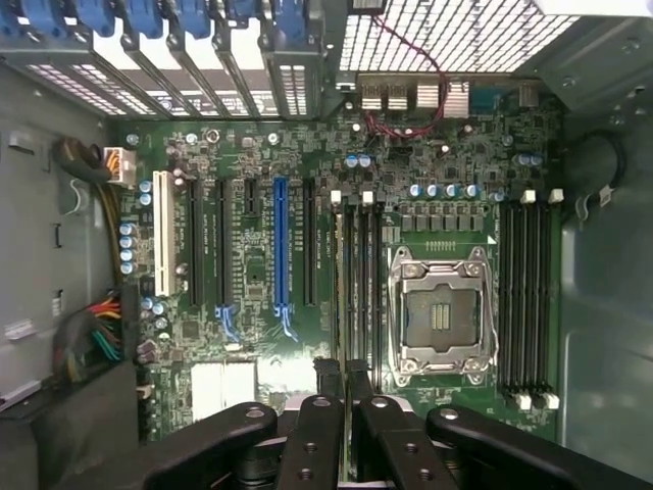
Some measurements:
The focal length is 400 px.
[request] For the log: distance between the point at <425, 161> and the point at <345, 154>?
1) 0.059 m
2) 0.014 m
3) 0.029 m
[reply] 1
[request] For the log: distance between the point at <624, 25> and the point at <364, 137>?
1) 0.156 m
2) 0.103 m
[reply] 1
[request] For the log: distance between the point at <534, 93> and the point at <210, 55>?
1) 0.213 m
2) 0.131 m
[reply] 1
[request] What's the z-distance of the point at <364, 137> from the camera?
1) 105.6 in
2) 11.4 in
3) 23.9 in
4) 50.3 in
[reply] 2
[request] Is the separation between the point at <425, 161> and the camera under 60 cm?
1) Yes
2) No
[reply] 1
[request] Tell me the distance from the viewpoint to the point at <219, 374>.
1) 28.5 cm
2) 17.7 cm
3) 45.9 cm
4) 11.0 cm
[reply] 1
